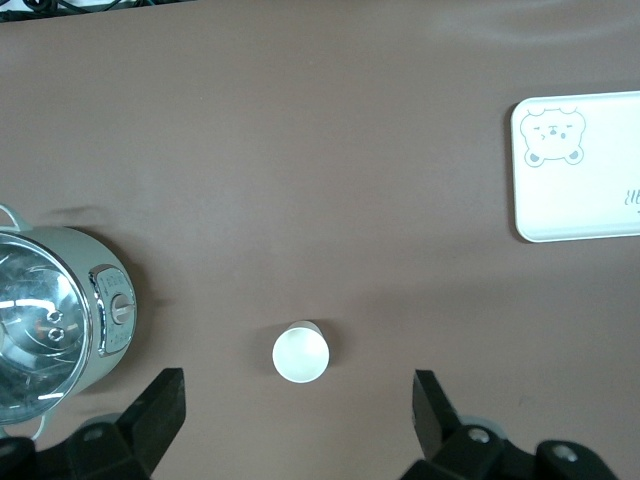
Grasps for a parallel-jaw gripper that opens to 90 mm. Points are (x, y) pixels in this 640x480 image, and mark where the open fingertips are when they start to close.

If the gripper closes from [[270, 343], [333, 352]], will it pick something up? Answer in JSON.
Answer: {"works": true}

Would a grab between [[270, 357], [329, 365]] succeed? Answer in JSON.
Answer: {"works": true}

